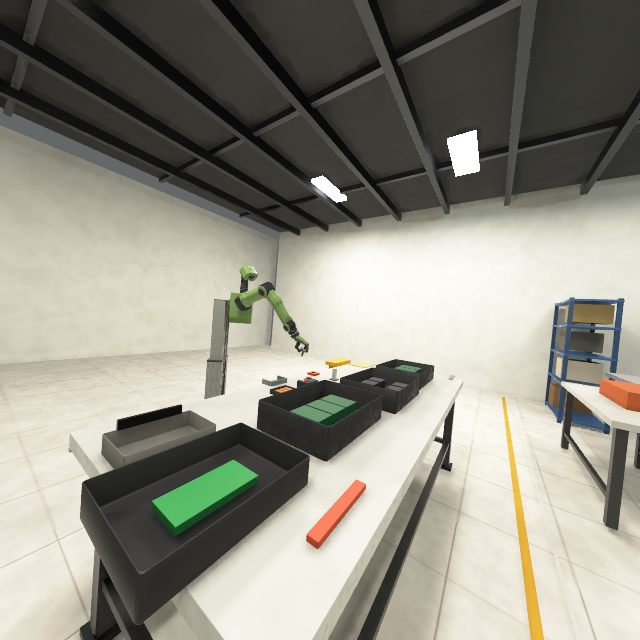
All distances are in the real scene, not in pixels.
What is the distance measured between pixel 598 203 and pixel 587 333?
2.442 metres

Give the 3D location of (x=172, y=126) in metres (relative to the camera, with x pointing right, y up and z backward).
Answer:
(-2.377, 3.119, -4.042)

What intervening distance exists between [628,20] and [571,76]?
52.4cm

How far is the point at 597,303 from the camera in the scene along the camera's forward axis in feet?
12.895

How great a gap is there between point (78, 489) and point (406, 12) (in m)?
4.769

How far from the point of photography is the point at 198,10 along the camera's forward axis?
7.927 feet

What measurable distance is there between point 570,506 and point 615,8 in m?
4.210

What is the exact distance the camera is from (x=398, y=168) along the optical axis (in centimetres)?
466.9

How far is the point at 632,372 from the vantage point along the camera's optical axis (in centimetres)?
426.1

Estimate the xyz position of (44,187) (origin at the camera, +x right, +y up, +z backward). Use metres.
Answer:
(-5.310, 2.554, -4.834)

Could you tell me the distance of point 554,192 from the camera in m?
4.885

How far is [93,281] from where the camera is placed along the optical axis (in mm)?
5530

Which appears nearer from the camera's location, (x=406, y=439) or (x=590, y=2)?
(x=406, y=439)

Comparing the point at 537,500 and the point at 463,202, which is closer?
the point at 537,500

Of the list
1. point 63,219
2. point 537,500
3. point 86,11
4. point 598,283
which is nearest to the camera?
point 537,500

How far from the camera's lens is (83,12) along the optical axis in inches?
90.32

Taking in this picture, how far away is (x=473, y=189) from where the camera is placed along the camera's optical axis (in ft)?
16.980

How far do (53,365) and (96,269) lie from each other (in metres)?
2.140

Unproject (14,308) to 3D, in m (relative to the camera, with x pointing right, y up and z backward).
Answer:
(-5.667, 0.213, -4.652)

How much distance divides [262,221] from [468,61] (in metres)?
6.410

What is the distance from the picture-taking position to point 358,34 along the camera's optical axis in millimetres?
2510

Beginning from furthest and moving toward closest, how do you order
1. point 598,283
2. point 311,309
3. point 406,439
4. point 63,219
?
point 311,309, point 63,219, point 598,283, point 406,439

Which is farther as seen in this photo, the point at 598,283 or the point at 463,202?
the point at 463,202
